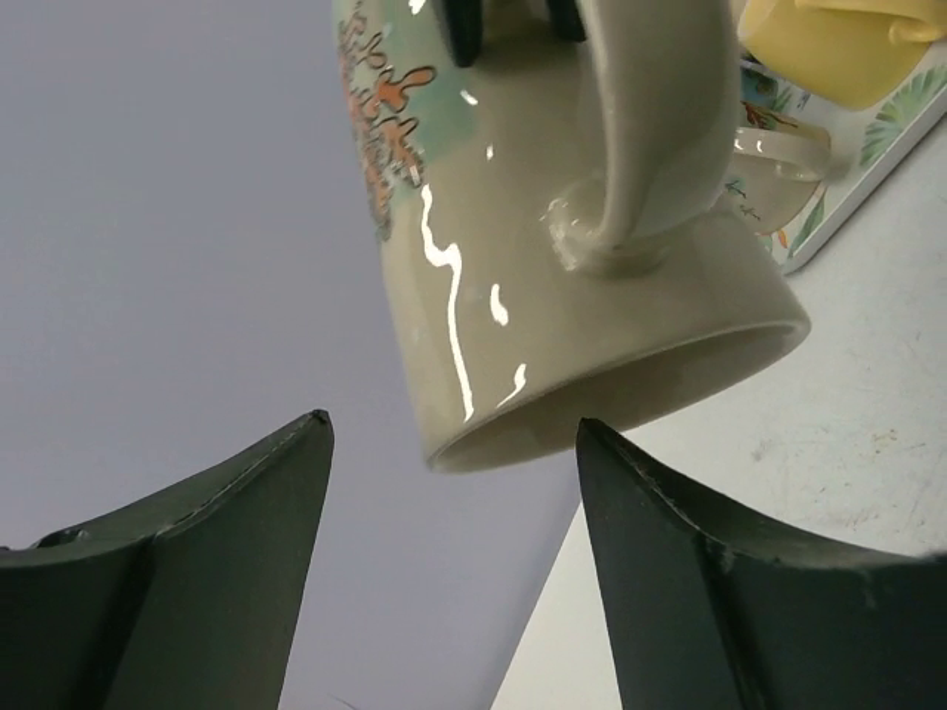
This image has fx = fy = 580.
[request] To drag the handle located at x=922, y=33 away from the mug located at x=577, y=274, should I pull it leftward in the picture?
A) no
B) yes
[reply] A
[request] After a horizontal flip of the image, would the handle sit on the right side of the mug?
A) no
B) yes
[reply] A
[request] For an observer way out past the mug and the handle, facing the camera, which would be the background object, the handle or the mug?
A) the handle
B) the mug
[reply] B
